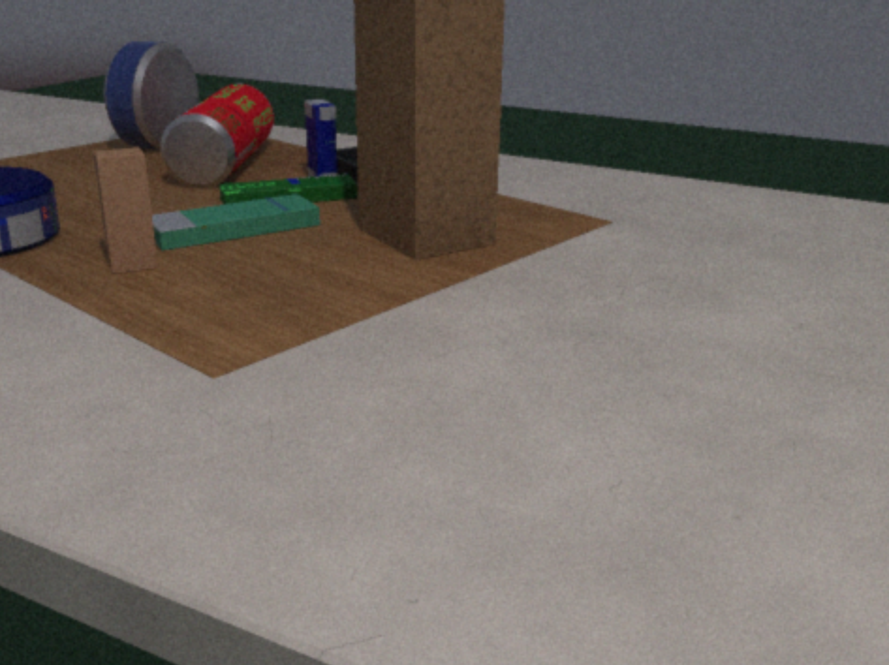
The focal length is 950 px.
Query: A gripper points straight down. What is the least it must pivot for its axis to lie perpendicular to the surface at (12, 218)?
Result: 90 degrees
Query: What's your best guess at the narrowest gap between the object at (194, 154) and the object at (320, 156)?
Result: 5 cm
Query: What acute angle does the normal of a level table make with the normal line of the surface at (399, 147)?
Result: 90 degrees
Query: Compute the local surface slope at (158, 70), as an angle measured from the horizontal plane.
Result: 90 degrees
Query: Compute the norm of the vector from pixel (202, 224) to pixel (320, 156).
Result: 14 cm
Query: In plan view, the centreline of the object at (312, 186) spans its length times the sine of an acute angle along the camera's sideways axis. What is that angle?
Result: 69 degrees
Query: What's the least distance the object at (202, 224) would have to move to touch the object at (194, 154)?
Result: 7 cm
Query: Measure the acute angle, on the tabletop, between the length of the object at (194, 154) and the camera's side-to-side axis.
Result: 87 degrees
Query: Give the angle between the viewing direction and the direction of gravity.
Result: 66 degrees
